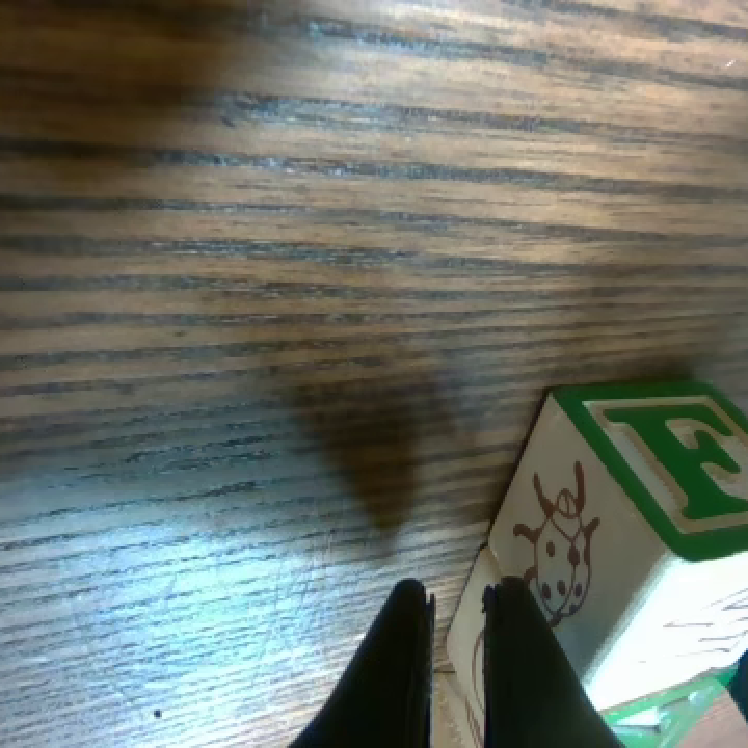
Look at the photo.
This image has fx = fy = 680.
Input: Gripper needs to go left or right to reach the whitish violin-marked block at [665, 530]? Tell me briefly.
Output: Looks like right.
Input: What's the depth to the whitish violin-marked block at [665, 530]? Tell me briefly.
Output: About 7.4 centimeters from the camera.
